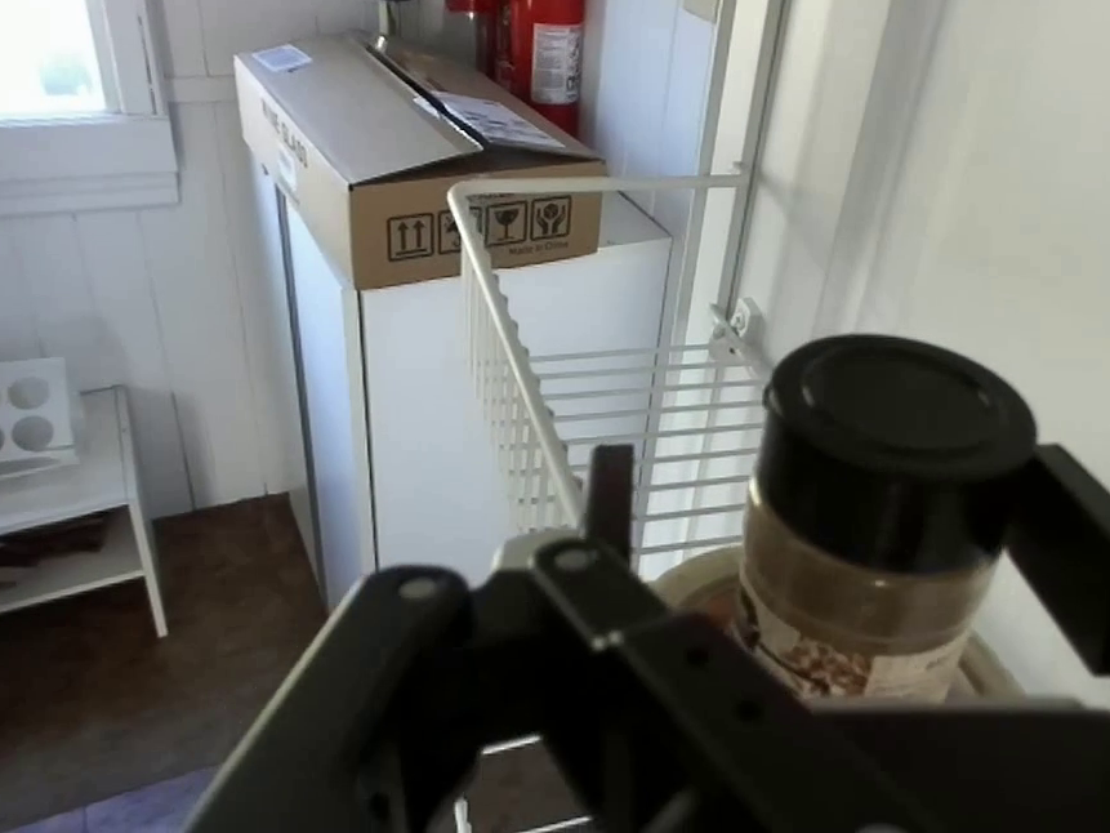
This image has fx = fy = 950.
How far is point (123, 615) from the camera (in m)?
1.464
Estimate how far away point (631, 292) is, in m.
1.094
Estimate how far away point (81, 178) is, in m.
1.277
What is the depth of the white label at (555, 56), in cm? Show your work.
Real size ≈ 9.7 cm
Opposite edges: (554, 104), (557, 25)
Apparent size = √((557 − 554)² + (104 − 25)²) = 79 px
Distance from the camera = focal length × real size ÷ apparent size = 950 × 9.7 ÷ 79 = 116.6 cm
